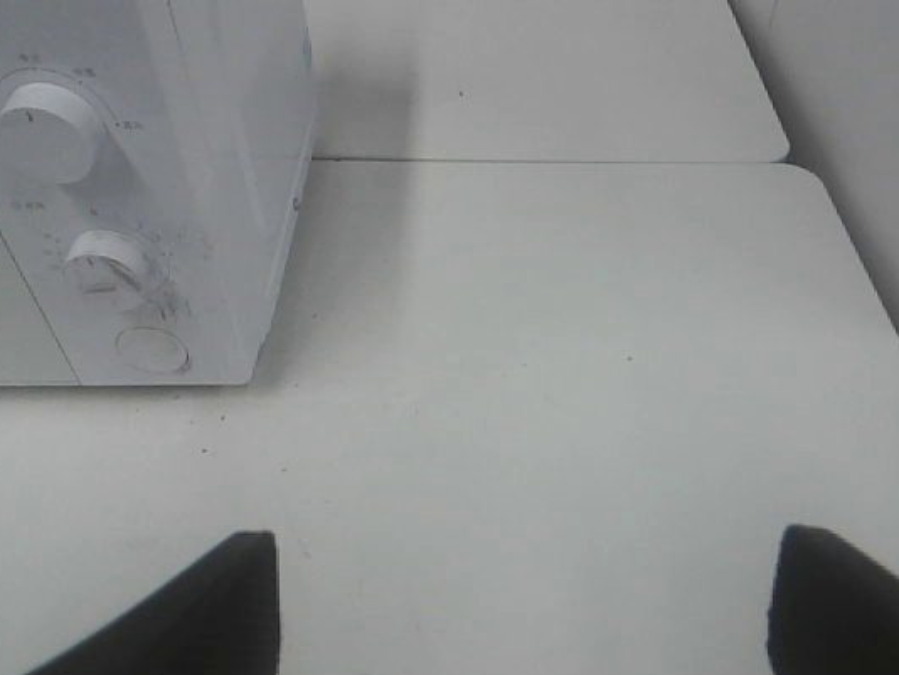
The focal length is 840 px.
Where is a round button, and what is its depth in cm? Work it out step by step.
Position in the image: (49, 133)
Opposite edges: (28, 175), (70, 91)
Span in the image = sqrt((70 - 28)^2 + (175 - 91)^2) = 94 px
Real span: about 4.0 cm
Distance from the camera = focal length * real span / span in the image = 840 * 4.0 / 94 = 35.7 cm
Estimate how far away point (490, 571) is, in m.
0.422
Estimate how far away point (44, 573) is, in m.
0.413
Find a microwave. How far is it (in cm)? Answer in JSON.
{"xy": [150, 122], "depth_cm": 35.0}
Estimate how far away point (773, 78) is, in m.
0.794
